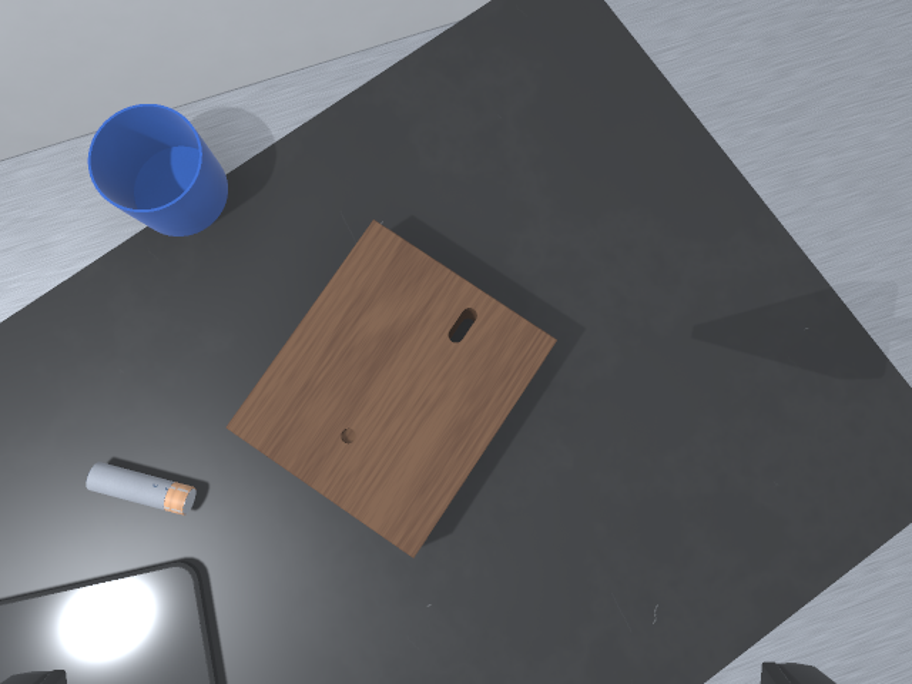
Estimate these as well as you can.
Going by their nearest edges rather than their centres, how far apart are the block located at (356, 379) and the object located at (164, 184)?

3 inches

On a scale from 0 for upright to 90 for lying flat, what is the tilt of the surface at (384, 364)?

90°

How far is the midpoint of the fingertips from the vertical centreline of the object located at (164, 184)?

9 inches

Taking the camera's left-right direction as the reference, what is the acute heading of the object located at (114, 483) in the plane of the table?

14°

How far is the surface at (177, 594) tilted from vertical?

90°

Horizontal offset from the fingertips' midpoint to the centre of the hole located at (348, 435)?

2 inches

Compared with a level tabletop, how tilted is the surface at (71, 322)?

0°

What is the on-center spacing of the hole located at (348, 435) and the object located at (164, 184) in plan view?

6 inches

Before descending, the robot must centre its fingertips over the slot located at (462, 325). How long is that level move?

4 inches

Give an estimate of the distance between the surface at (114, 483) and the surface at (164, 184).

6 inches

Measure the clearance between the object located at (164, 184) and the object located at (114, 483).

5 inches

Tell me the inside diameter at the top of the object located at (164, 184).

2 inches

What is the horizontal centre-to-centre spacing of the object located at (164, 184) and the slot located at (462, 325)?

7 inches

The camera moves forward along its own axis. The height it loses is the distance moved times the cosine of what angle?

8°

